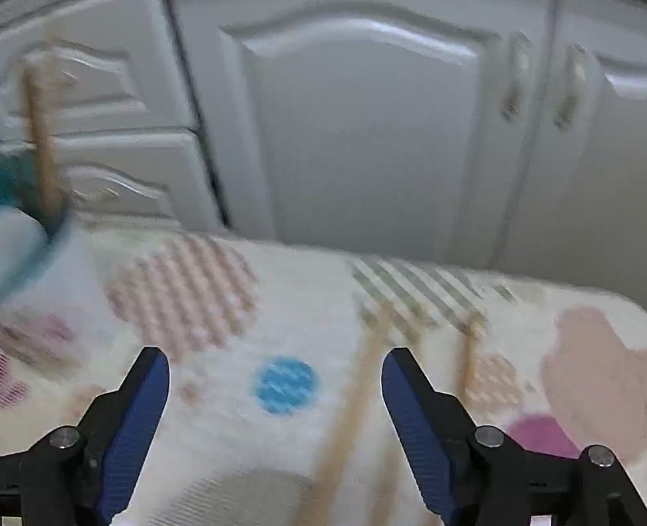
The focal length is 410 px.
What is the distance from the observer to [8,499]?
0.052m

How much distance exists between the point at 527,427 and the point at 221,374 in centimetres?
21.1

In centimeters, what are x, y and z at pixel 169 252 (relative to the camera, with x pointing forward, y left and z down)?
(34.7, 13.8, -0.9)

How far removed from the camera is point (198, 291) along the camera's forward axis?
1.037 ft

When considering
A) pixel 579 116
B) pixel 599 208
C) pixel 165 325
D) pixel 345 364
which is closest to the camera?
pixel 345 364

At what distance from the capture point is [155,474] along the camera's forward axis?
0.716 ft

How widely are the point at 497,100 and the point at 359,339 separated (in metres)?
0.336

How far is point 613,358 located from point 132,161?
0.644m

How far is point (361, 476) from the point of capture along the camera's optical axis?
21.9 centimetres

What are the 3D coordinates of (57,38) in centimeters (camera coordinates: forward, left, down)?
(41.5, 36.0, -31.6)

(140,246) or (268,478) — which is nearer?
(268,478)

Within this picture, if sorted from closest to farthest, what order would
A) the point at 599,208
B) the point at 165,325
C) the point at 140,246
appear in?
the point at 165,325 → the point at 140,246 → the point at 599,208

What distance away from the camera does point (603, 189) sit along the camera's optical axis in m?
0.471

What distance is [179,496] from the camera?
0.686 feet

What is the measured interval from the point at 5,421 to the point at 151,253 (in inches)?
7.99

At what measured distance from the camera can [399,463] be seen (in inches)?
8.76

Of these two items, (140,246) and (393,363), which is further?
(140,246)

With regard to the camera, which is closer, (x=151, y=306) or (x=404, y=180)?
(x=151, y=306)

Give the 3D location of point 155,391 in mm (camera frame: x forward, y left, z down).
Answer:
(102, 46, 36)

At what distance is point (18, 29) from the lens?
15.76 inches

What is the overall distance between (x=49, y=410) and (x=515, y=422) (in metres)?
0.333

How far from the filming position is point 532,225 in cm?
55.2

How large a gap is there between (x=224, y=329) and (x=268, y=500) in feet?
0.427
